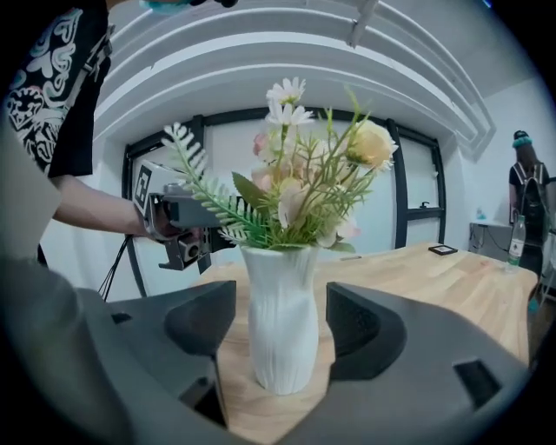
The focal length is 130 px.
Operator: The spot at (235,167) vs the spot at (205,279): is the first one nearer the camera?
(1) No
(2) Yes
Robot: 1
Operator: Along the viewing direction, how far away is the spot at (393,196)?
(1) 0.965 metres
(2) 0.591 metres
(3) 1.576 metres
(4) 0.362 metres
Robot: 1
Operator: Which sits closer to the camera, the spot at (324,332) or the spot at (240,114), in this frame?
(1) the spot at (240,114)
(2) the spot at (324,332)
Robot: 2
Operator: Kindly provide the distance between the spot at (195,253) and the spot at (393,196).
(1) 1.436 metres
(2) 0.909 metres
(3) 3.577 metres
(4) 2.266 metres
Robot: 1
